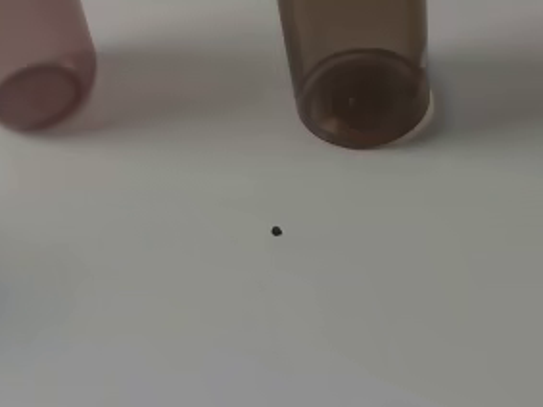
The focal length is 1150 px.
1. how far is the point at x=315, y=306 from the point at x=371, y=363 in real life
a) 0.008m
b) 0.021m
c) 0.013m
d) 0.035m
d) 0.035m
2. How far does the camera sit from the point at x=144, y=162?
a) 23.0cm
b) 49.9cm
b) 49.9cm
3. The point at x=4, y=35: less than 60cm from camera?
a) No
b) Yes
b) Yes
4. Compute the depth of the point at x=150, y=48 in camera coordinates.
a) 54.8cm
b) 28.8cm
a) 54.8cm
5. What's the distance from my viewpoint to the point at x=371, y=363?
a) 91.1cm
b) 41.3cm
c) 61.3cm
b) 41.3cm
